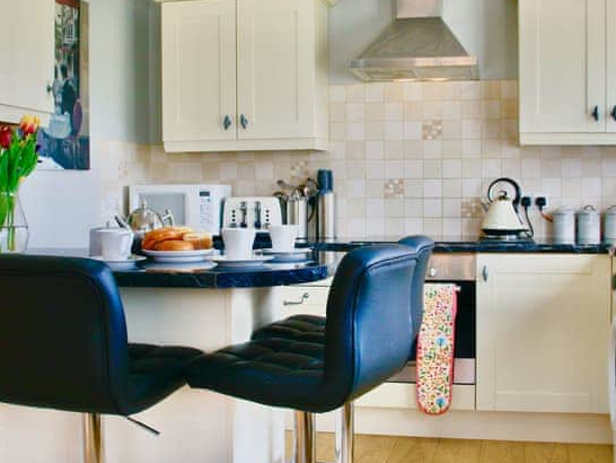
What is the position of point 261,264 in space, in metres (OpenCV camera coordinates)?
(-0.12, 0.09, 2.43)

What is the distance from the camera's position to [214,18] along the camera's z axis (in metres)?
4.67

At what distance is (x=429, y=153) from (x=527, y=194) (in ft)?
1.74

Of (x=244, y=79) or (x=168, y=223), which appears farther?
(x=244, y=79)

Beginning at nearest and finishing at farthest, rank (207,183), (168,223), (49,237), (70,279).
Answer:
(70,279), (168,223), (49,237), (207,183)

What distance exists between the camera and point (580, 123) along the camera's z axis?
4.40 m

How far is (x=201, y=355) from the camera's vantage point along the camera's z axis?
7.50 ft

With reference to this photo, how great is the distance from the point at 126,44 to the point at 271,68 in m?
0.79

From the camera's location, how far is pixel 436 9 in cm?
471

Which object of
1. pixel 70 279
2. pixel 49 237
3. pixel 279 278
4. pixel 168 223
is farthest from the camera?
pixel 49 237

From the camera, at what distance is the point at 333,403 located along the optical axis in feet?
6.47

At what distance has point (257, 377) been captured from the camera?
203cm

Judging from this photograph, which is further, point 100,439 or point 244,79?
point 244,79

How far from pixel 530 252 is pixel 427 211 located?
84 centimetres

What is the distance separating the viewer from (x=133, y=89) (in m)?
4.86

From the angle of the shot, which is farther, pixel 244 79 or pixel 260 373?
pixel 244 79

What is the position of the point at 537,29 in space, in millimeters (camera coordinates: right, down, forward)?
(1070, -941, 4415)

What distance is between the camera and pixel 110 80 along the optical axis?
457 cm

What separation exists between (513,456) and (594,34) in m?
1.96

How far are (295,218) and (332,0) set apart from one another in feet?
3.73

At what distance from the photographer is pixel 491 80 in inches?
187

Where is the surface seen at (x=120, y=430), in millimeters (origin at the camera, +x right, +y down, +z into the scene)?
(-522, 553, 2560)

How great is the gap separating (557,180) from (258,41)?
5.37ft
